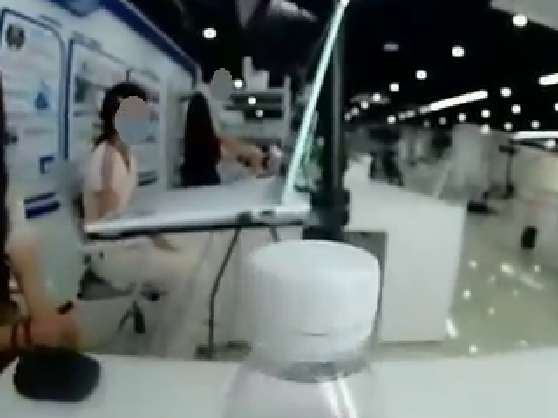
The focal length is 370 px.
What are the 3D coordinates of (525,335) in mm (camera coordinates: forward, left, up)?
(1825, -1532, -723)

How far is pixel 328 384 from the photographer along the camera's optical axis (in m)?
0.075

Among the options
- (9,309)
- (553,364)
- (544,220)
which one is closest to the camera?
(553,364)

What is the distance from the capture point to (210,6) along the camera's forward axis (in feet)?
11.693

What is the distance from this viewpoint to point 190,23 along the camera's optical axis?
12.996ft

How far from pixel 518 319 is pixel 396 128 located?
3.001 m

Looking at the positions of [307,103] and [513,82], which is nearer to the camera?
[307,103]

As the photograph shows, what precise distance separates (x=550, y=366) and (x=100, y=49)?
10.448 ft

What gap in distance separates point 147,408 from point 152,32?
399.8 centimetres

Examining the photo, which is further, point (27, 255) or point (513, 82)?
point (513, 82)

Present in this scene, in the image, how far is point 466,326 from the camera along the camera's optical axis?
1.989 metres

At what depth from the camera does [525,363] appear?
0.313 metres

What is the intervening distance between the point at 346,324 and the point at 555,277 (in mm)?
3940

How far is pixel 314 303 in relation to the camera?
0.233 ft

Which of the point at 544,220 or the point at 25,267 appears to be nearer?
the point at 25,267

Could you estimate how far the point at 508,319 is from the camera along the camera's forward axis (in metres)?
2.051

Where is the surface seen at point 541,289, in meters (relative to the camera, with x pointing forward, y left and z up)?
(2.575, -2.274, -0.606)

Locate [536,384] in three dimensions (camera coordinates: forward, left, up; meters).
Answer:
(0.272, -0.257, -0.163)

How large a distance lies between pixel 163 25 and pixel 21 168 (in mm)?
2569

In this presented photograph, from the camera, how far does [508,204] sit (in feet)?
13.953

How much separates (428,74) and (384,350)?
3.879 meters

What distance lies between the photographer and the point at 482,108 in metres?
4.303

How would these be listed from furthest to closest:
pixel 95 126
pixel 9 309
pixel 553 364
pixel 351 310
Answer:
1. pixel 95 126
2. pixel 9 309
3. pixel 553 364
4. pixel 351 310
